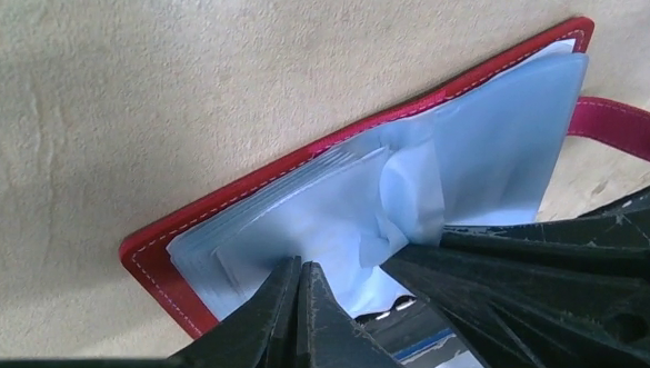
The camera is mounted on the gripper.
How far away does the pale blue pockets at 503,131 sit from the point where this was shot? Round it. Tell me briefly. About 6 inches from the camera.
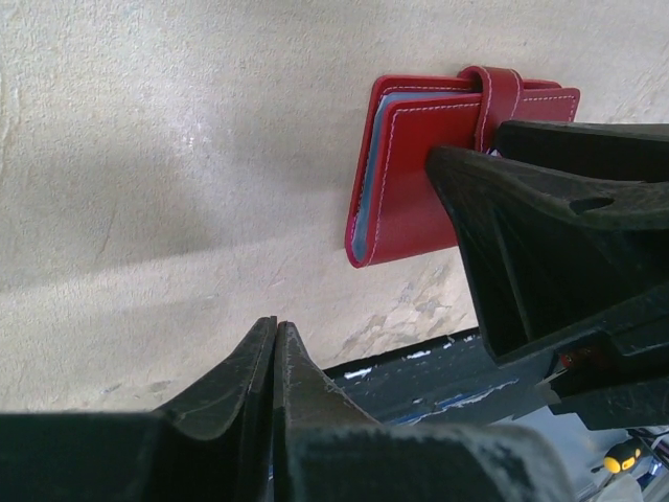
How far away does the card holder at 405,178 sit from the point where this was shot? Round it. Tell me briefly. About 7 inches from the camera.
